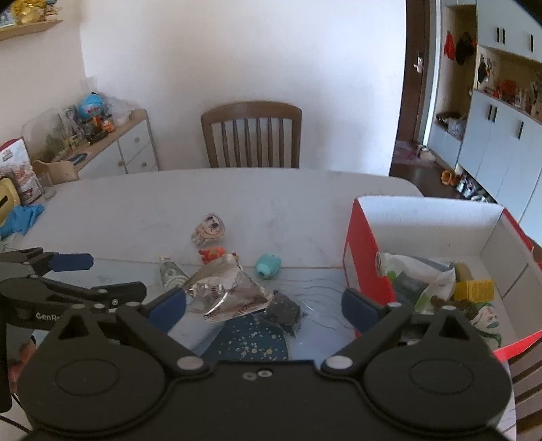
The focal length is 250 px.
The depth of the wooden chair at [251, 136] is 111.5 cm.
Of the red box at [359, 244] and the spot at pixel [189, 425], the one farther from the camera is the red box at [359, 244].
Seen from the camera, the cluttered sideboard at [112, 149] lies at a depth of 83.2 cm.
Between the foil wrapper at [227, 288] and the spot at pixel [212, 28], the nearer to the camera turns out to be the foil wrapper at [227, 288].
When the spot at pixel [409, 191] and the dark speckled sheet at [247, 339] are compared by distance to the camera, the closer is the dark speckled sheet at [247, 339].
